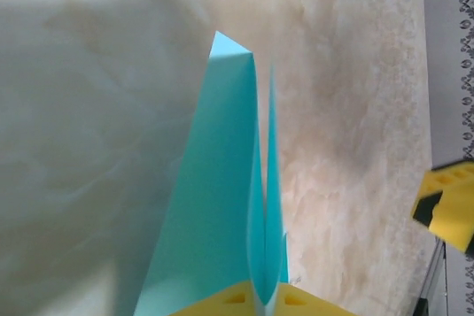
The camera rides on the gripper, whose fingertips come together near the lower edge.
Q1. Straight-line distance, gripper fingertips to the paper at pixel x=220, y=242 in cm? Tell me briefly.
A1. The paper at pixel x=220, y=242 is 4.2 cm away.

